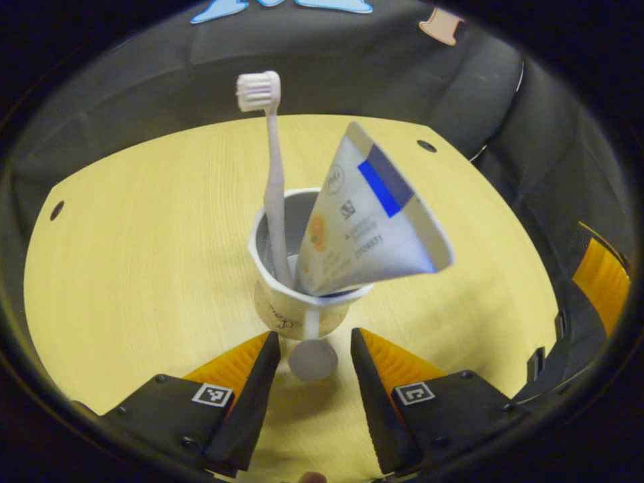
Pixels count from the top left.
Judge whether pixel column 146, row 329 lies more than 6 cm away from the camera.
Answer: yep
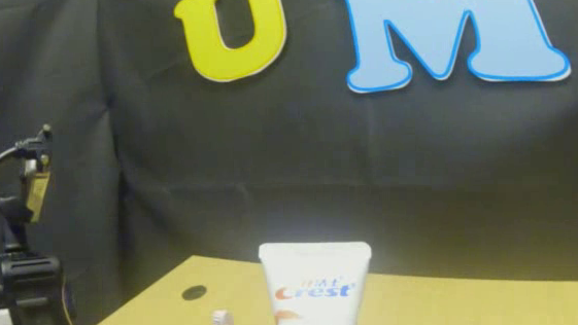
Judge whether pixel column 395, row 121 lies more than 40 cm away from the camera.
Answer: yep
